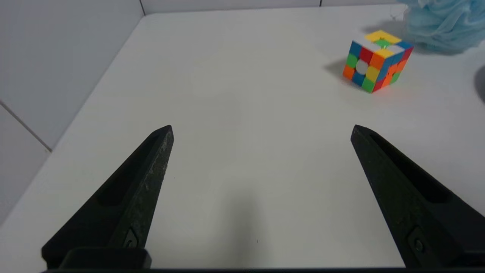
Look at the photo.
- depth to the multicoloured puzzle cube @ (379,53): 29.9 centimetres.
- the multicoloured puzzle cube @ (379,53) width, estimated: 7.7 centimetres.
